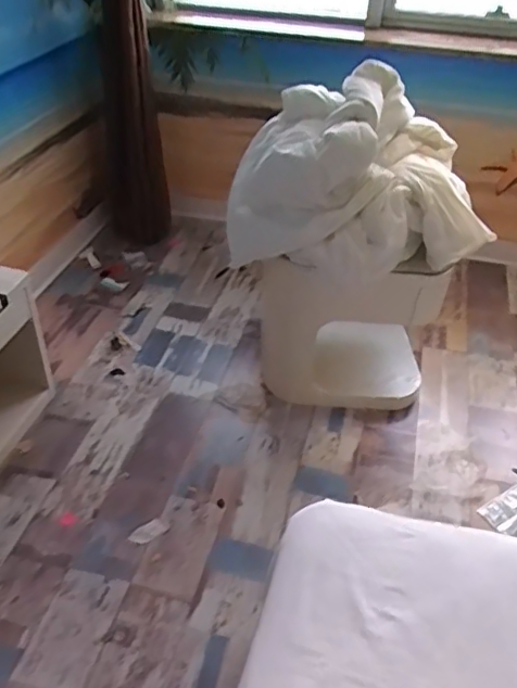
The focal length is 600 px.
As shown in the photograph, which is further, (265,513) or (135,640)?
(265,513)

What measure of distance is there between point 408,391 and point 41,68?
1.74m

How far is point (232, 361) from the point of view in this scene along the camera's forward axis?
2160 millimetres

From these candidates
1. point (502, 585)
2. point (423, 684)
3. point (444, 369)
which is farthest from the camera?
point (444, 369)

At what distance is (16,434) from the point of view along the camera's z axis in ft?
6.24

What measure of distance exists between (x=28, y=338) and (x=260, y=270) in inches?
41.73

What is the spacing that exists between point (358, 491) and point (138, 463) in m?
0.66

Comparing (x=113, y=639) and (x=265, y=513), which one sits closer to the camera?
(x=113, y=639)

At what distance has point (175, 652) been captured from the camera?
1.39 metres

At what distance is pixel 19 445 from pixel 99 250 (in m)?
0.99

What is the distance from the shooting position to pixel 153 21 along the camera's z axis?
212.2cm

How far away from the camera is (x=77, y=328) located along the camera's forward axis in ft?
7.60

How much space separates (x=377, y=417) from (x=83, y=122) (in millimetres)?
1608

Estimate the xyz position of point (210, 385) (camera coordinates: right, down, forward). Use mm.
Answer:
(-167, 145, 2089)

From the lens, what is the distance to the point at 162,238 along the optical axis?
2.71m

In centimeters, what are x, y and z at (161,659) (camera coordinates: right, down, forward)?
(-22.5, 73.0, 137.7)

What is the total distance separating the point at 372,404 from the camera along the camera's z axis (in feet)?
6.58

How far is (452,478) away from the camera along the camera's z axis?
1809mm

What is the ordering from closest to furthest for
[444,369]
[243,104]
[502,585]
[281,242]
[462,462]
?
[502,585] < [281,242] < [462,462] < [444,369] < [243,104]

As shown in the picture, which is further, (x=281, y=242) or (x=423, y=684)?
(x=281, y=242)

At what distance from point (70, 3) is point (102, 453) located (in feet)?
5.07

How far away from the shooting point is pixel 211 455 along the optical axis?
1833 millimetres

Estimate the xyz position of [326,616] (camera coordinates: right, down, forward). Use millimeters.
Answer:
(107, 432, 940)
